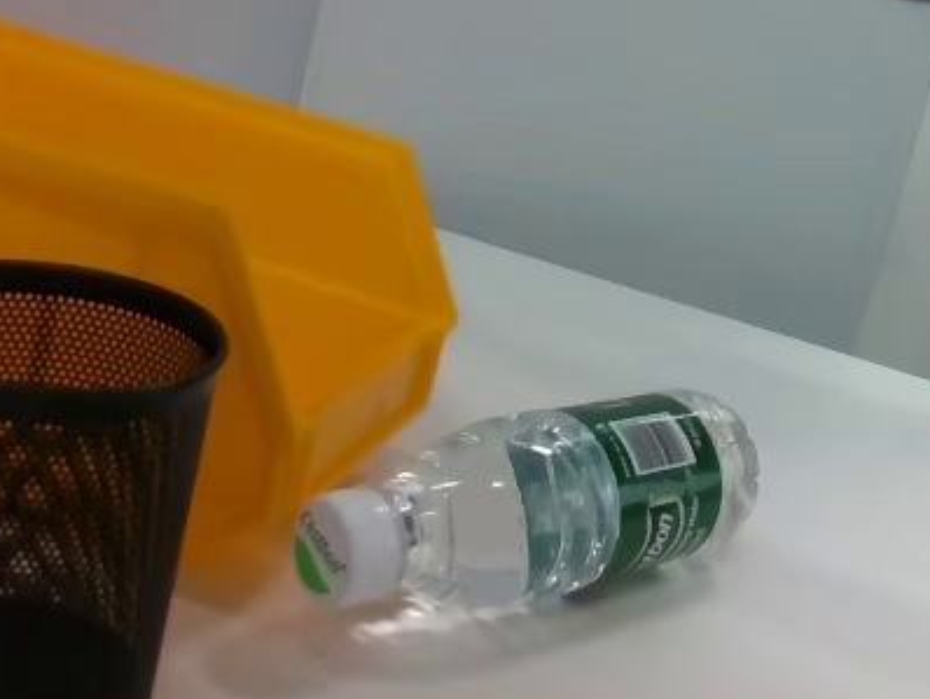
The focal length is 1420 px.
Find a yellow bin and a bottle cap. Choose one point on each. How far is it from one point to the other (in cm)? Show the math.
Yellow bin: pixel (26, 143), depth ≈ 41.7 cm
Bottle cap: pixel (349, 541), depth ≈ 40.5 cm
Offset across the image ≈ 14.8 cm
Depth offset = 41.7 - 40.5 = 1.2 cm
Straight-line distance = √(offset across the image² + depth offset²) = √(14.8² + 1.2²) = 14.8 cm
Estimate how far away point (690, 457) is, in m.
0.50
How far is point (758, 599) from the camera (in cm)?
51.4
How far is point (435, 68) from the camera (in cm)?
92.3
